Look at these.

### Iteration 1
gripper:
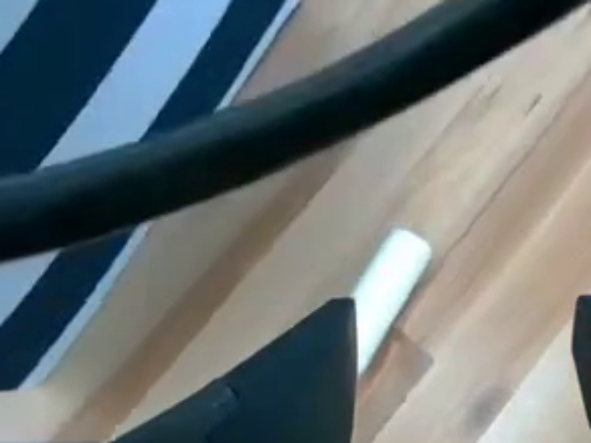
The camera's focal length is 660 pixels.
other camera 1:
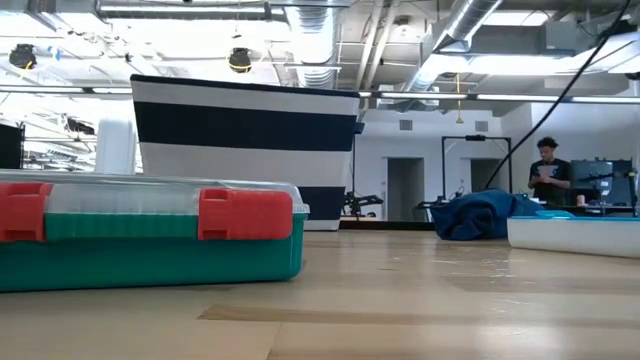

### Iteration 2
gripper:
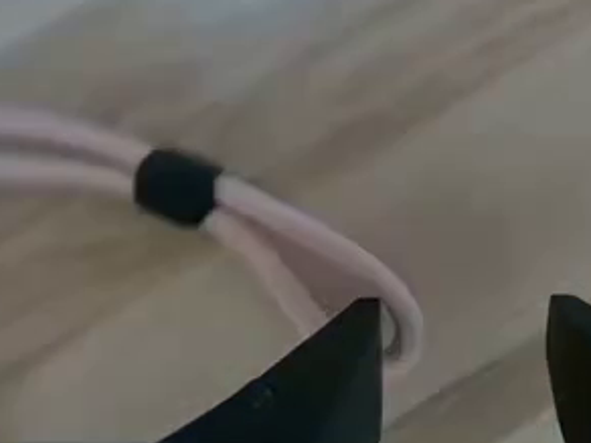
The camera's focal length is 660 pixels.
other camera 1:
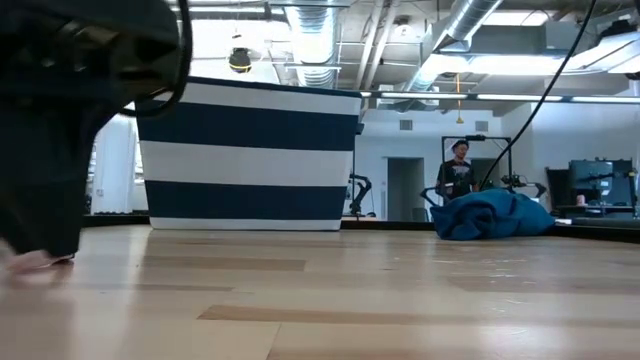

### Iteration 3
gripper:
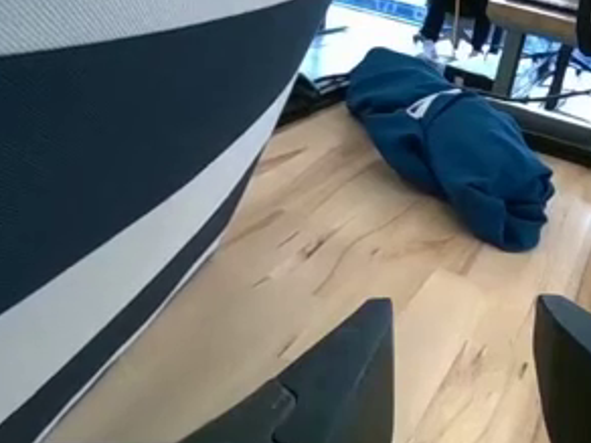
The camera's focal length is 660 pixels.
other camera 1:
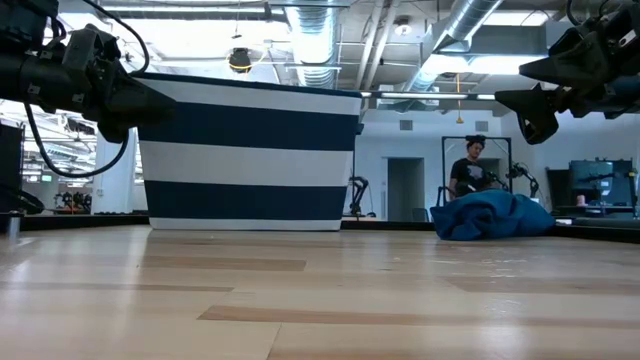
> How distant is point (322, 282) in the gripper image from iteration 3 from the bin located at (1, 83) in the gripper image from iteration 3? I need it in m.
0.345 m
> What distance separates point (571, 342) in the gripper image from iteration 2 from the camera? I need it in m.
0.087 m
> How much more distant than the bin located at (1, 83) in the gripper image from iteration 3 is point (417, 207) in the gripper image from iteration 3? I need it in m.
0.452 m
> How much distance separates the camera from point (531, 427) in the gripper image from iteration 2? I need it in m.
0.122 m
